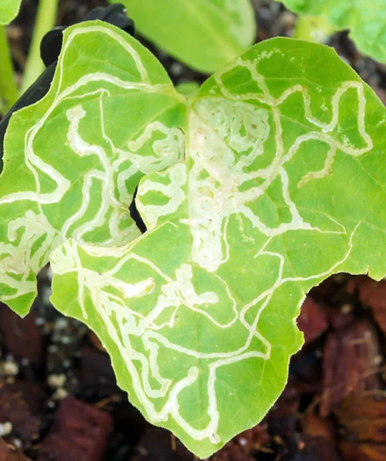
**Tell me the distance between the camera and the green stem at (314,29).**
Roughly 222 millimetres.

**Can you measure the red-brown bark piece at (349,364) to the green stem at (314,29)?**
About 80 millimetres, straight-line.

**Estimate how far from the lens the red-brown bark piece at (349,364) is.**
Looks like 221 millimetres.

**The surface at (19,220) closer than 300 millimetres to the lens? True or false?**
true

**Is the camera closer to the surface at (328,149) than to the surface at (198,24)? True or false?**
true

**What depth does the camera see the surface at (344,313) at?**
Around 230 millimetres.

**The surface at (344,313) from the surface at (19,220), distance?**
Somewhere around 97 millimetres.

